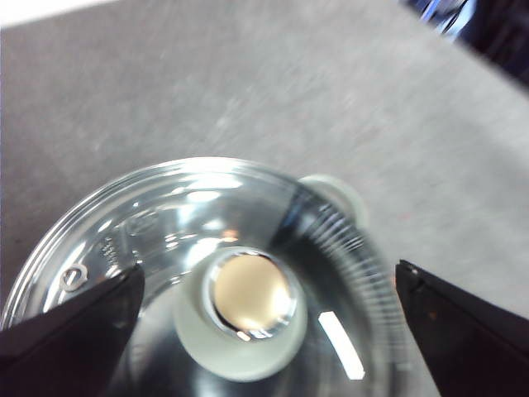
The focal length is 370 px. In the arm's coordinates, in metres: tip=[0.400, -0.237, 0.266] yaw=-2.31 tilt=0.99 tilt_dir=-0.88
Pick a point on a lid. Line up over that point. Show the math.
Lid: pixel (270, 301)
Going straight down, the gripper lands at: (246, 323)
Gap right in the image ≈ 0.012 m
Gap up in the image ≈ 0.011 m
Image right, in the arm's axes = (cos(yaw), sin(yaw)) = (cos(-2.31), sin(-2.31)) = (-0.674, -0.739)
Image up, in the arm's axes = (-sin(yaw), cos(yaw)) = (0.739, -0.674)
Move = gap right × image right + gap up × image up = 0.012 × (-0.674, -0.739) + 0.011 × (0.739, -0.674) = (0.000, -0.016) m
New position = tip + move = (0.400, -0.237) + (0.000, -0.016) = (0.400, -0.253) m
Length of the move = √(0.000² + (-0.016)²) = 0.016 m
Lined up before moving (within 0.02 m)? 0.016 < 0.02, so yes
